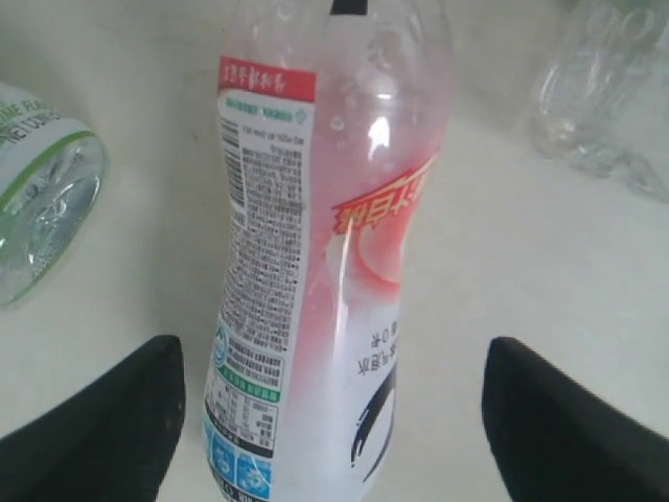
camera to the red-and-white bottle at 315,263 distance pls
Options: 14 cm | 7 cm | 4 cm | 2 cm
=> 14 cm
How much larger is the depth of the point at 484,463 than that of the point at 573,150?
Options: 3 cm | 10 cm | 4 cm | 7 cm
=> 4 cm
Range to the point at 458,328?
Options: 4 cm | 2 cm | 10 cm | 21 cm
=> 21 cm
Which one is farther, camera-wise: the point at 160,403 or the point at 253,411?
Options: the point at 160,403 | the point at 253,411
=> the point at 253,411
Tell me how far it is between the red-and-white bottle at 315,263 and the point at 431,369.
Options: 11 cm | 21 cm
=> 11 cm
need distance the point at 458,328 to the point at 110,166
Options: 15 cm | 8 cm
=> 15 cm
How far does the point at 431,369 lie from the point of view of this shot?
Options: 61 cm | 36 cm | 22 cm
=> 22 cm
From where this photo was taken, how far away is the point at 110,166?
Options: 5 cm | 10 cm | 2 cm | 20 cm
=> 20 cm
